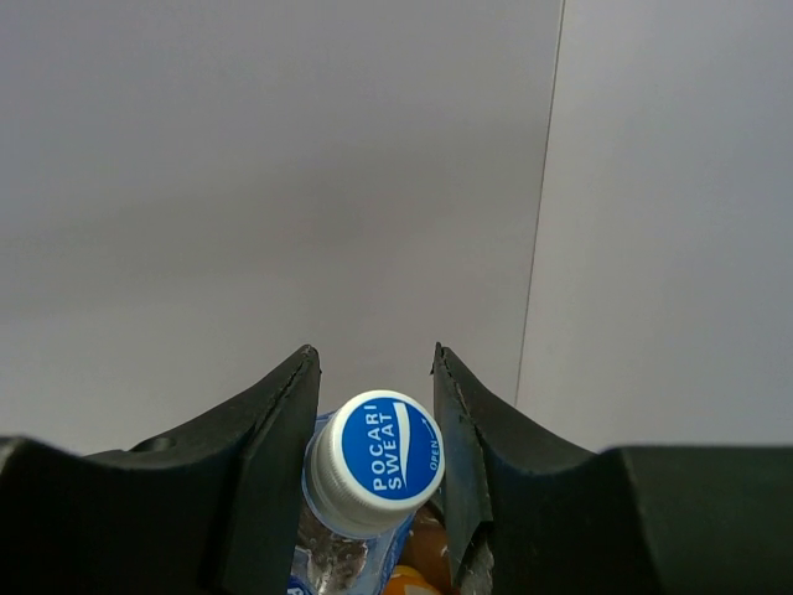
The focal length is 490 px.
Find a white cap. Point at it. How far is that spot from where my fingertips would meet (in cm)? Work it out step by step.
Where the fingertips would meet: at (376, 359), depth ≈ 14.9 cm
White cap: at (376, 464), depth ≈ 9.8 cm
Forward = object depth − fingertip depth = 9.8 − 14.9 = -5.1 cm
Right of the fingertips ≈ 0.2 cm
Down from the fingertips ≈ 1.6 cm
Distance = √(forward² + right² + down²) = √((-5.1)² + 0.2² + 1.6²) = 5.3 cm
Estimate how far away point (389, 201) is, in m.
0.326
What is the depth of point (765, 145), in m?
0.190
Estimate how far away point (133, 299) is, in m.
0.319
